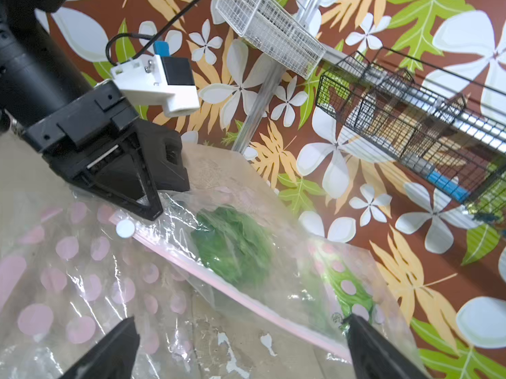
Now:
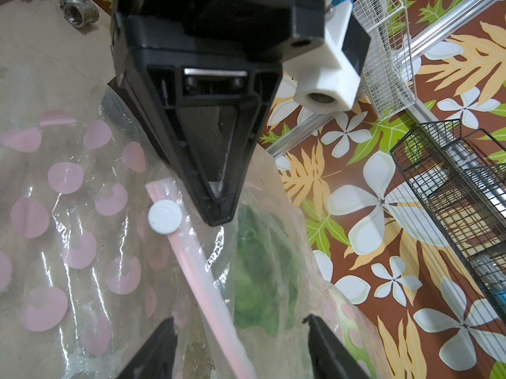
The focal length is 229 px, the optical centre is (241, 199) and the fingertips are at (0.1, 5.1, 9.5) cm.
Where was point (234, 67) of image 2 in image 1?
[109, 147]
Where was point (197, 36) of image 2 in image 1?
[83, 149]
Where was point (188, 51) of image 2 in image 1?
[83, 158]
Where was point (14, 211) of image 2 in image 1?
[43, 279]
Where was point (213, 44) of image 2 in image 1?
[92, 146]
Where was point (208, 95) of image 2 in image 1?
[108, 163]
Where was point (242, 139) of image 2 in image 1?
[140, 170]
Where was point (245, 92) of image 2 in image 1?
[124, 151]
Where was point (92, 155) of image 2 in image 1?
[79, 226]
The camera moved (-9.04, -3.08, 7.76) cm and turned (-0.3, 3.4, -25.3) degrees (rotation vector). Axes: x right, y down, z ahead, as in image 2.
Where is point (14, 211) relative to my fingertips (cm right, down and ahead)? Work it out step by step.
Match in image 1: (43, 279)
Lens distortion: small, but non-square pixels can throw off triangulation
Depth ~ 17.4 cm
Right of the camera = (x - centre x) * depth / focal length = (14 - 241) * 17.4 / 229 = -17.2 cm
Down from the camera = (y - centre y) * depth / focal length = (211 - 199) * 17.4 / 229 = 0.9 cm
From the fingertips = (right, down, depth) - fingertips = (-17.2, 0.9, 17.4) - (0.1, 5.1, 9.5) = (-17.3, -4.2, 7.9) cm
Would the fingertips close on that exact spot? no
